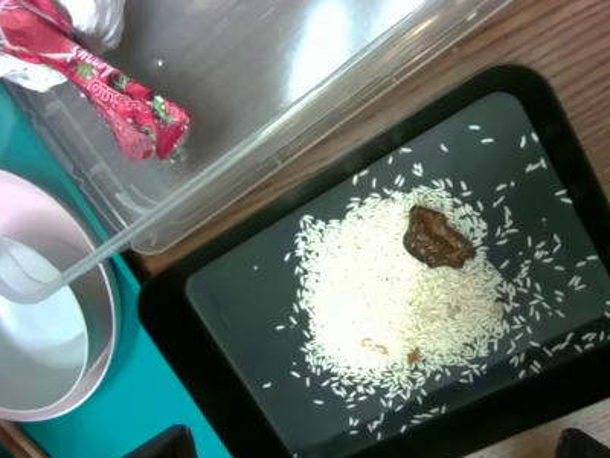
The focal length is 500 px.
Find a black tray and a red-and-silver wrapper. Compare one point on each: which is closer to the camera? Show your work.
Black tray: at (215, 303), depth ≈ 34.0 cm
Red-and-silver wrapper: at (19, 28), depth ≈ 26.0 cm
Comparison: 26.0 < 34.0
Closer to the camera: red-and-silver wrapper
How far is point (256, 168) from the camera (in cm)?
30.3
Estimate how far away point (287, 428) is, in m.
0.36
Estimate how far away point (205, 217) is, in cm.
31.9
